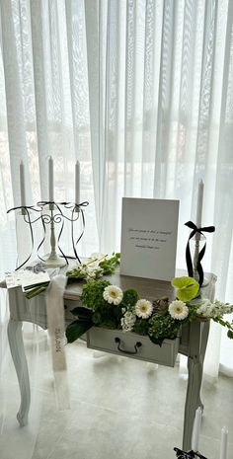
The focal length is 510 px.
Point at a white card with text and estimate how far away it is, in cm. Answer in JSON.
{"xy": [149, 238], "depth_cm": 265.2}
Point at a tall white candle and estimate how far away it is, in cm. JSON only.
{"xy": [199, 203], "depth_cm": 254.7}
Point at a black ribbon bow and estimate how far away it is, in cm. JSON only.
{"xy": [199, 254], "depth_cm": 259.2}
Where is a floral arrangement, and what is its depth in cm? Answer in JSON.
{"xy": [94, 267], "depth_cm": 273.9}
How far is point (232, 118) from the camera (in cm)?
292.2
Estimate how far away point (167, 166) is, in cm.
314.3
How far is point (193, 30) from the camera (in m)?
2.882
